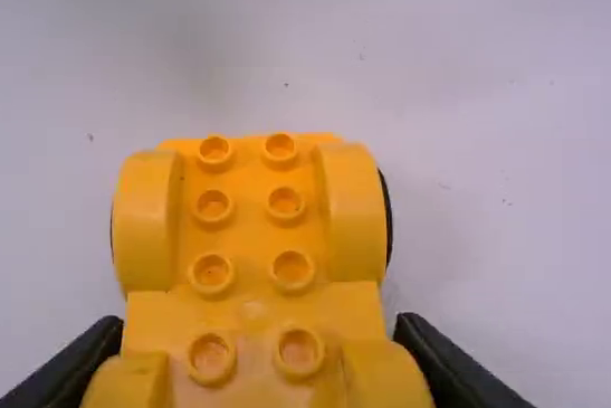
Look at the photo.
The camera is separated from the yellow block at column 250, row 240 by 0.09 m.
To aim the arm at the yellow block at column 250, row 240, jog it 0.00 m left and 0.02 m up.
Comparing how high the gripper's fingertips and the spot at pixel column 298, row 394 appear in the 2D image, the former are higher.
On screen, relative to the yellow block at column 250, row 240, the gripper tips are lower.
